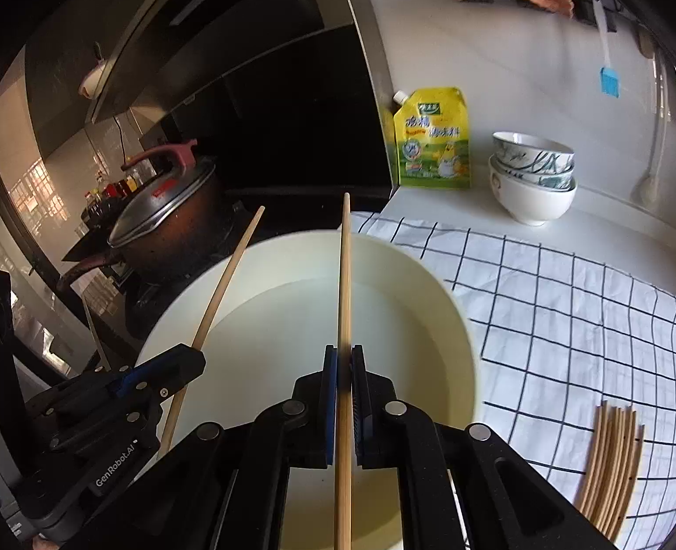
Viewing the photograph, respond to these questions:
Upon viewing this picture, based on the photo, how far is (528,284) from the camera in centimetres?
24.2

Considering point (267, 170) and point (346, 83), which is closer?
point (346, 83)

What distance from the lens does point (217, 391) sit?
224 mm

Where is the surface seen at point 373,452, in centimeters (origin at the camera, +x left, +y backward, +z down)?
(-0.9, -6.1, 4.7)

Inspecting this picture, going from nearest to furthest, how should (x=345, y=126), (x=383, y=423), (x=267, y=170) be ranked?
(x=383, y=423), (x=345, y=126), (x=267, y=170)

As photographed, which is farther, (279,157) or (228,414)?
(279,157)

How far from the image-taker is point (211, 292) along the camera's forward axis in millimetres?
273

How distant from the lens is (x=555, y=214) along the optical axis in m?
0.27

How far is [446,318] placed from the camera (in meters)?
0.18

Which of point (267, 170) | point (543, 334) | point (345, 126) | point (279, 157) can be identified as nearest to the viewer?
point (543, 334)

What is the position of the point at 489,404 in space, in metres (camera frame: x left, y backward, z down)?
(-0.126, -0.178, 0.104)

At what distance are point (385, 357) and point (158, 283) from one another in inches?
12.25

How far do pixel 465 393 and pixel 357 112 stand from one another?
0.39 m

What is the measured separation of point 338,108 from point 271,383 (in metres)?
0.39

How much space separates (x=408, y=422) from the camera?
0.213 ft

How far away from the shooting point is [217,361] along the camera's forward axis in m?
0.25

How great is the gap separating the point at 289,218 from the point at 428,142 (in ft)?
0.90

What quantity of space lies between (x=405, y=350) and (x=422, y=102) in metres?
0.39

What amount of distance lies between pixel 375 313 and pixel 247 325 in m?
0.14

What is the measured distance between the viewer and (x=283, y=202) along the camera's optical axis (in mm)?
527

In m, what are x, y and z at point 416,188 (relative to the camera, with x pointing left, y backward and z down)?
(-0.135, -0.438, -0.151)

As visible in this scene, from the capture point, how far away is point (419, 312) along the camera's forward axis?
22.2 cm

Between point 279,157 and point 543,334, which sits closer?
point 543,334
